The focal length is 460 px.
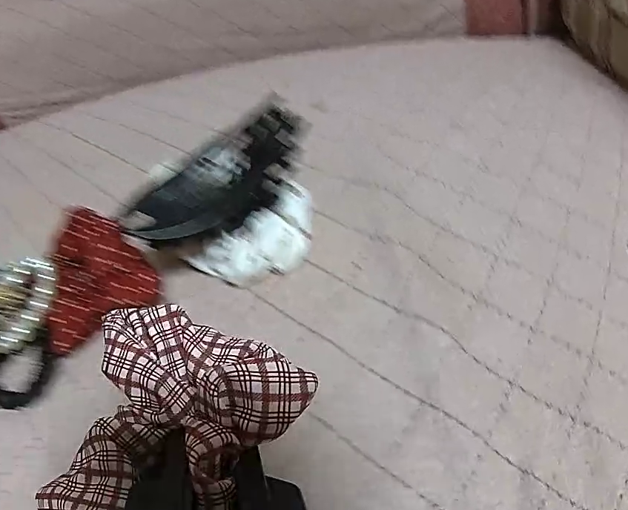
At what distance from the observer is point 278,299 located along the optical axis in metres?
0.237

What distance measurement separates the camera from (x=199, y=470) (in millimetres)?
93

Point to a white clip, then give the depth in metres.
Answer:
(259,243), 0.246 metres

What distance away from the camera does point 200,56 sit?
50.8 centimetres

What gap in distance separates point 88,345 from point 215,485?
16.6 centimetres

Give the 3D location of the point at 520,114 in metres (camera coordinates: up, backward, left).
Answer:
(0.123, -0.352, -0.182)

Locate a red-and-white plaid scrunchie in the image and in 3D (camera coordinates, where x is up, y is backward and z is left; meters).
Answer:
(200, 376), at (-0.031, -0.110, 0.029)

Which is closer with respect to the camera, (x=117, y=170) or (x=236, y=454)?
(x=236, y=454)

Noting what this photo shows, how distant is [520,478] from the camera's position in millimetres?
156

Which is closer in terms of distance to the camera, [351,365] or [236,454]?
[236,454]

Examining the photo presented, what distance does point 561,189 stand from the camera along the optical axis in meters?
0.280

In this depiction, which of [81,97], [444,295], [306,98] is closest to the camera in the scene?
[444,295]

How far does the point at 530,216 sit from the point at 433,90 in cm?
17.5

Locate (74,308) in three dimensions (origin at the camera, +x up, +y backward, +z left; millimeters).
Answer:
(-28, -224, 131)

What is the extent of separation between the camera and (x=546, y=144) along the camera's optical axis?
0.320 m

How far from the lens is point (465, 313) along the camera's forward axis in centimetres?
21.8

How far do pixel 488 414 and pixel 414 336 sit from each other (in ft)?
0.170

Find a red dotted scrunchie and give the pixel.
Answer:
(100,280)

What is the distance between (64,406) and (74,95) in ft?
1.527

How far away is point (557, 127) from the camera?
338 millimetres
